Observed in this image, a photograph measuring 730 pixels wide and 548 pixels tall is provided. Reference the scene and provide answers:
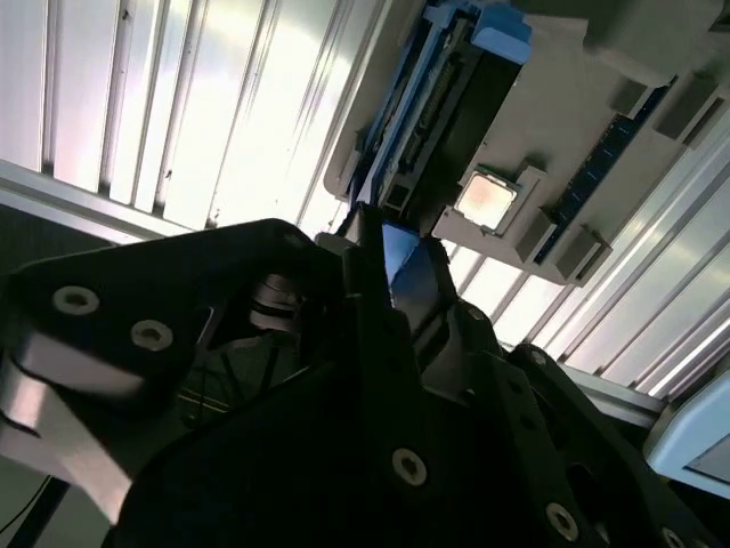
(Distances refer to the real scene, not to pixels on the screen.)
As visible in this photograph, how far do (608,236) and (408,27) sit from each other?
0.205 metres

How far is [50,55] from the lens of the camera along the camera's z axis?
28.4 centimetres

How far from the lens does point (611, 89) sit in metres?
0.277

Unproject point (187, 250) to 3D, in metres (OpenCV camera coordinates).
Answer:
(-0.035, -0.004, 0.090)

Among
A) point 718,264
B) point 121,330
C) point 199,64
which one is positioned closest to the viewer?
point 121,330

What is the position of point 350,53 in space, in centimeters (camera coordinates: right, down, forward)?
(-0.7, -13.5, 27.9)

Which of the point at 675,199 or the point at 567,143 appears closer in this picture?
the point at 567,143

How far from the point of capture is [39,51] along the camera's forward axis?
28.3cm

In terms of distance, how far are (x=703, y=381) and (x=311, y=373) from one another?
0.465 metres

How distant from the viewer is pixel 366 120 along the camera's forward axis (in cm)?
29.3

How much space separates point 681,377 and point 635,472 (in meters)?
0.403

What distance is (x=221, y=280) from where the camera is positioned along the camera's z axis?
8.9 centimetres

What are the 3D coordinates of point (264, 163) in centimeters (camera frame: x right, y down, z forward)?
(-6.9, -7.6, 31.8)

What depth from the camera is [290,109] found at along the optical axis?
0.975 feet

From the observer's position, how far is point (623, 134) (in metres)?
0.273

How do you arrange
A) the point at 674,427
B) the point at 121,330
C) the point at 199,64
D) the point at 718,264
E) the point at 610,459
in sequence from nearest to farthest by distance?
the point at 121,330, the point at 610,459, the point at 199,64, the point at 718,264, the point at 674,427

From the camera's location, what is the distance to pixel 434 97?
145mm

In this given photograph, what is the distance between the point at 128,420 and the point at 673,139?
0.320m

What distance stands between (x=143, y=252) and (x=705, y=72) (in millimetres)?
331

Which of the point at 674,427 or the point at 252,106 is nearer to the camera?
the point at 252,106

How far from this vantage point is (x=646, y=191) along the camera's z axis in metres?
0.313

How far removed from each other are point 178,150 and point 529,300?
0.293 metres

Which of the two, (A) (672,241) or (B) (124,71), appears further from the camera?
(A) (672,241)
